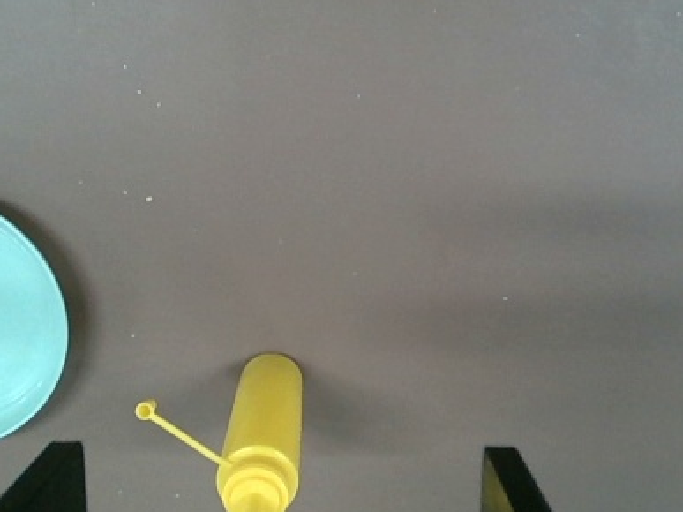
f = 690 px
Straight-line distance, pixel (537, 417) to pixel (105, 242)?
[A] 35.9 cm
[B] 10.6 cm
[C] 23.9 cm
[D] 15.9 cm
A
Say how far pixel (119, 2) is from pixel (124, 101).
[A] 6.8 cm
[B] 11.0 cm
A
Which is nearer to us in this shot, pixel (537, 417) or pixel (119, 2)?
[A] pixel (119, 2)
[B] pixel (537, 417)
A
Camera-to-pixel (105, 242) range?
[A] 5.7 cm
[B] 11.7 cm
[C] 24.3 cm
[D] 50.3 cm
D
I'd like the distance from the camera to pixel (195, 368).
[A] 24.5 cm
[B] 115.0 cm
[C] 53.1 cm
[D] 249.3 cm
C
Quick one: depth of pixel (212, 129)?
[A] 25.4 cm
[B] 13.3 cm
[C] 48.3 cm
C
